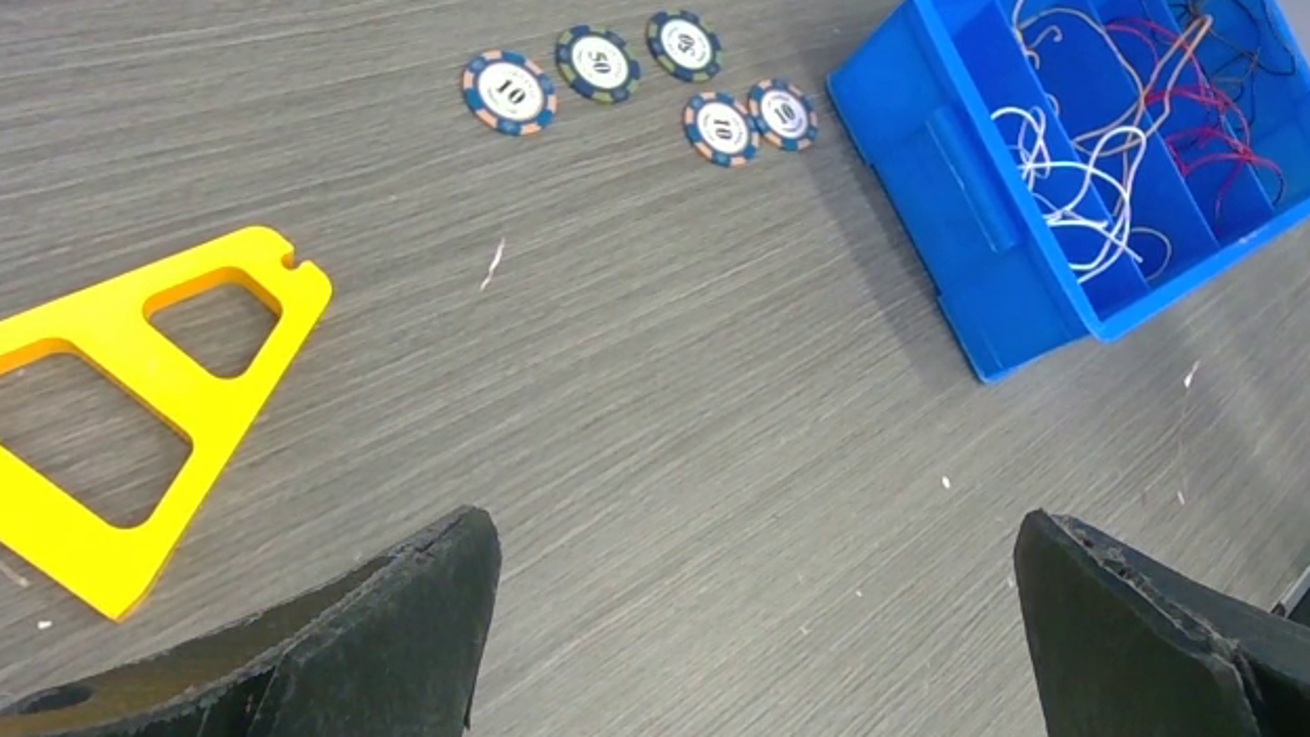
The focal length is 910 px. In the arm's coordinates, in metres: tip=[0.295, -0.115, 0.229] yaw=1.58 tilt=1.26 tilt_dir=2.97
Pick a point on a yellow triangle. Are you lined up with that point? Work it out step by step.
Yellow triangle: at (103, 559)
Going straight down, the gripper lands at: (484, 643)
Gap right in the image: about -0.117 m
Gap up in the image: about 0.017 m
Image right, in the arm's axes = (cos(yaw), sin(yaw)) = (cos(1.58), sin(1.58)) = (-0.009, 1.000)
Image up, in the arm's axes = (-sin(yaw), cos(yaw)) = (-1.000, -0.009)
Move = gap right * image right + gap up * image up = -0.117 * (-0.009, 1.000) + 0.017 * (-1.000, -0.009) = (-0.016, -0.117) m
New position = tip + move = (0.295, -0.115) + (-0.016, -0.117) = (0.279, -0.232) m
Distance to move = sqrt((-0.016)^2 + (-0.117)^2) = 0.118 m
Lined up (within 0.02 m)? 0.118 >= 0.02, so no
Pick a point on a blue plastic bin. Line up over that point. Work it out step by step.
Blue plastic bin: at (939, 68)
Going straight down, the gripper lands at: (484, 643)
Gap right in the image: about 0.164 m
Gap up in the image: about 0.267 m
Image right, in the arm's axes = (cos(yaw), sin(yaw)) = (cos(1.58), sin(1.58)) = (-0.009, 1.000)
Image up, in the arm's axes = (-sin(yaw), cos(yaw)) = (-1.000, -0.009)
Move = gap right * image right + gap up * image up = 0.164 * (-0.009, 1.000) + 0.267 * (-1.000, -0.009) = (-0.268, 0.162) m
New position = tip + move = (0.295, -0.115) + (-0.268, 0.162) = (0.027, 0.047) m
Distance to move = sqrt((-0.268)^2 + 0.162^2) = 0.313 m
Lined up before moving (within 0.02 m)? 0.313 >= 0.02, so no
